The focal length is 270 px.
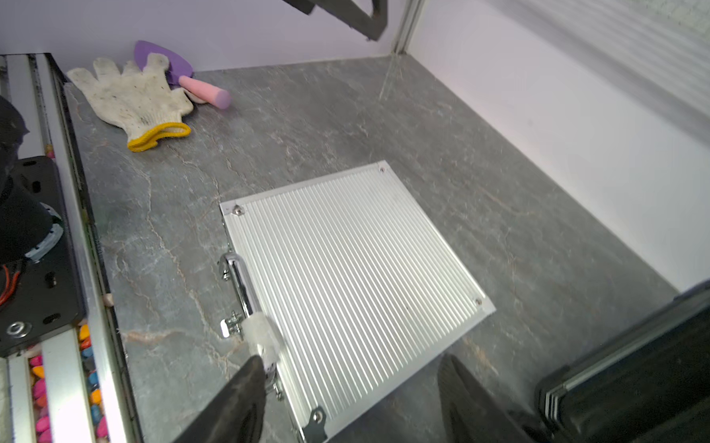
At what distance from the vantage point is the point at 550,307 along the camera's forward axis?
37.1 centimetres

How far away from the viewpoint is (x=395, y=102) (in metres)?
0.570

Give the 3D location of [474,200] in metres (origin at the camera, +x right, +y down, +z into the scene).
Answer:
(0.201, -0.033, 0.456)

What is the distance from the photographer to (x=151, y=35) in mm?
429

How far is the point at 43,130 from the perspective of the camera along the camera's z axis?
31.2 cm

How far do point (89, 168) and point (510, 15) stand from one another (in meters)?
0.743

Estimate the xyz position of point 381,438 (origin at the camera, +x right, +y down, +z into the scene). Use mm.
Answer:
(23, 180, 237)

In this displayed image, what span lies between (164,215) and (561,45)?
2.270 feet

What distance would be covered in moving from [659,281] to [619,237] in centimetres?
8.6

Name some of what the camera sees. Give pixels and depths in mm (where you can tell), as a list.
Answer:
- white-taped latch (262, 336)
- white glove (132, 96): 369 mm
- silver case (350, 279): 312 mm
- pink handle (198, 88): 388 mm

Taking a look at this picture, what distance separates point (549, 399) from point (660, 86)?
48.4 centimetres

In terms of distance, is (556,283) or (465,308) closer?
(465,308)

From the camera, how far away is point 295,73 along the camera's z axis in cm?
53.1

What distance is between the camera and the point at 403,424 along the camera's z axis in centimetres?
24.7

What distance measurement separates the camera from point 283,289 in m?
0.284

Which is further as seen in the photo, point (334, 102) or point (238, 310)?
point (334, 102)

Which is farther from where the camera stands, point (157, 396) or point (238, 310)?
point (238, 310)

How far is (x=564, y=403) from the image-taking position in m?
0.260
